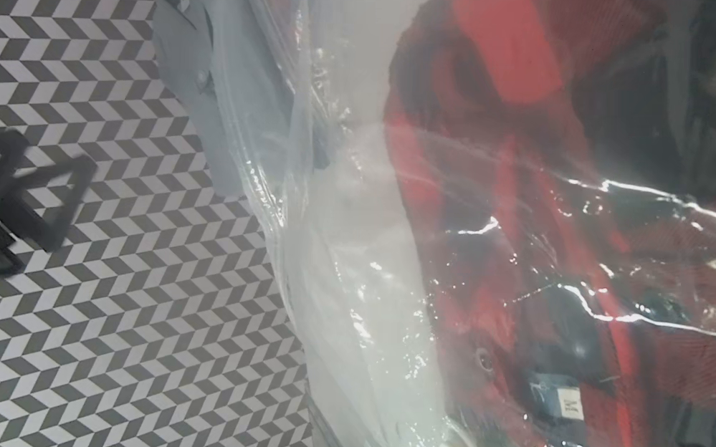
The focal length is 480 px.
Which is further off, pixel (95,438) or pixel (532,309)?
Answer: pixel (95,438)
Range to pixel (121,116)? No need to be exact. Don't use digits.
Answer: seventy-one centimetres
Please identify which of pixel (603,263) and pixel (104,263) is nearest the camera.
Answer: pixel (603,263)
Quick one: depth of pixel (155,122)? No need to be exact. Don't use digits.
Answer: seventy-three centimetres
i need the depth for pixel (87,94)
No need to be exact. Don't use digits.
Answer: sixty-nine centimetres
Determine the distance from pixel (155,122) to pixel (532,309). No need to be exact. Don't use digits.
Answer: sixty-eight centimetres
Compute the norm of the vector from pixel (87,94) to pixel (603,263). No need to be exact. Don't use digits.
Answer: seventy-two centimetres
